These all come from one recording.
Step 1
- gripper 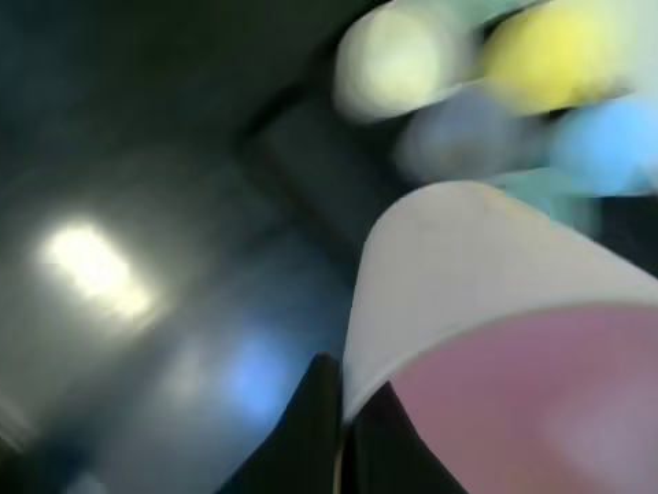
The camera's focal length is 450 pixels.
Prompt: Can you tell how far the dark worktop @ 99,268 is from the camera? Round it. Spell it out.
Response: thirty-seven centimetres

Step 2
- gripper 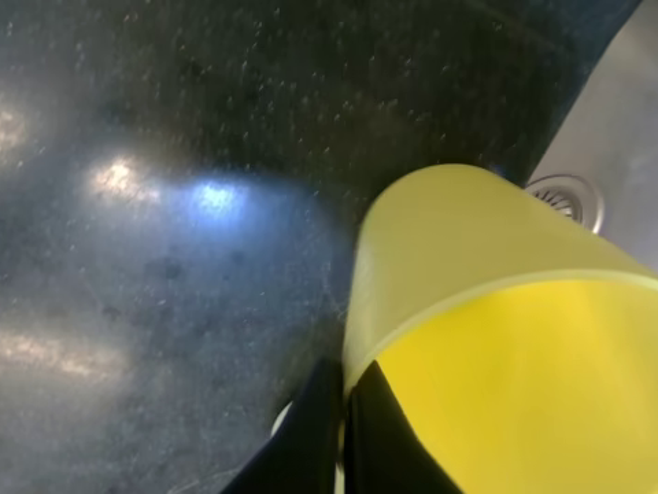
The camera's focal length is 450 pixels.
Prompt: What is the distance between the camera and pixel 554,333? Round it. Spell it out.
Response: twelve centimetres

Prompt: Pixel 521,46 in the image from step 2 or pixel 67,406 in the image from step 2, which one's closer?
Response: pixel 521,46 in the image from step 2

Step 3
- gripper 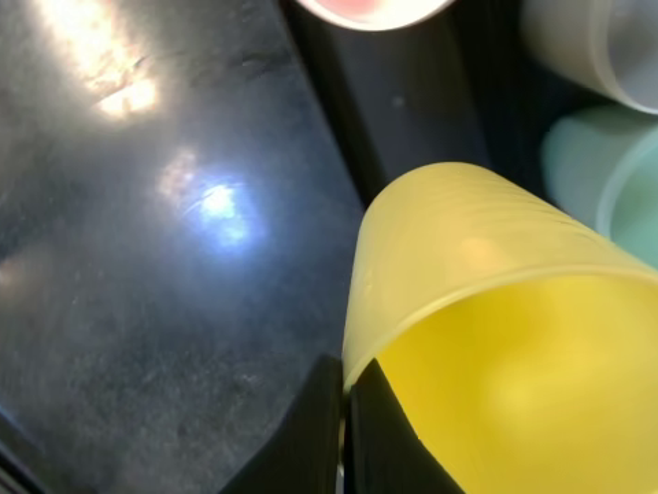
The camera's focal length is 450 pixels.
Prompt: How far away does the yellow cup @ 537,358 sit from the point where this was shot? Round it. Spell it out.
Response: twelve centimetres

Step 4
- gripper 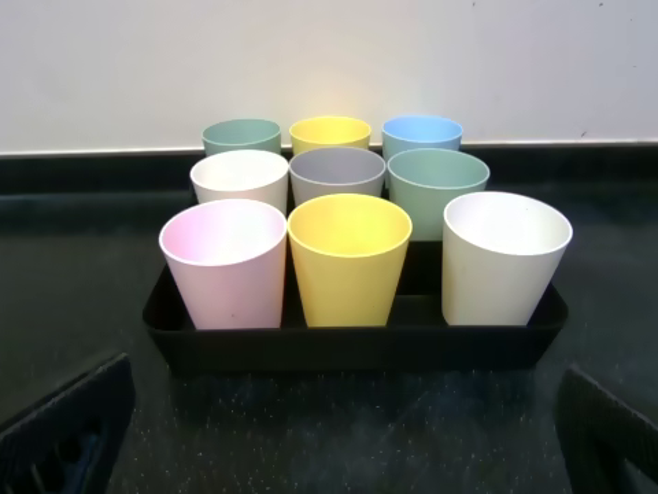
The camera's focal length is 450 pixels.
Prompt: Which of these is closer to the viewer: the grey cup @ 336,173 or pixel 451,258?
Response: pixel 451,258

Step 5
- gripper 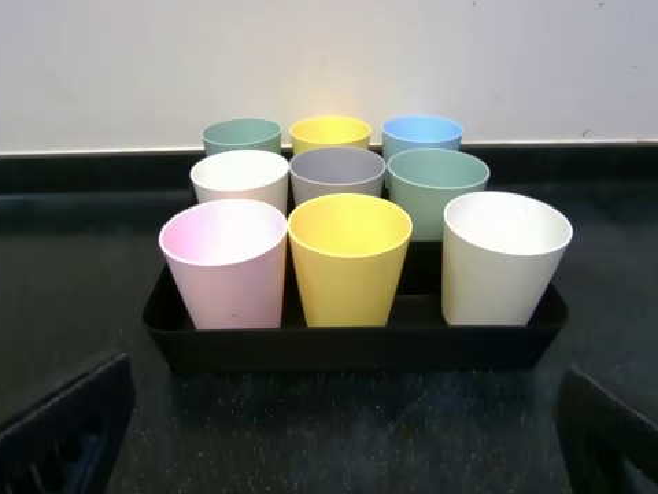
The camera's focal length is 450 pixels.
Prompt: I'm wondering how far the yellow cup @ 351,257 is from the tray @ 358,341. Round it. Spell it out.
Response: six centimetres

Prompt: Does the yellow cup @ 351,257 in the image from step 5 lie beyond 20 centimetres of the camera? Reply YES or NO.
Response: YES

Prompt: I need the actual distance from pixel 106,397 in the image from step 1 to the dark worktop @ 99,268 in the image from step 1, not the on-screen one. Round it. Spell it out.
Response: eleven centimetres

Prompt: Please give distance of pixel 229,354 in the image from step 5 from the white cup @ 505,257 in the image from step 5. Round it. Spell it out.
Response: seventeen centimetres

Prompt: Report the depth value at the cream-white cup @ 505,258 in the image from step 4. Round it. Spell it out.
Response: twenty-five centimetres

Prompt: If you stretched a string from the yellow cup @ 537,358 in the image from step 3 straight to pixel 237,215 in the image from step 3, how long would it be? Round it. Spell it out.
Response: nineteen centimetres

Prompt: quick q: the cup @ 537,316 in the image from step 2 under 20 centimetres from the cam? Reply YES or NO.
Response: YES

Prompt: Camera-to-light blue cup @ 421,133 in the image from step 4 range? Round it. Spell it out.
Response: forty-three centimetres

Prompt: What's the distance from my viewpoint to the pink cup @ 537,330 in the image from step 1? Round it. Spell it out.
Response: thirteen centimetres

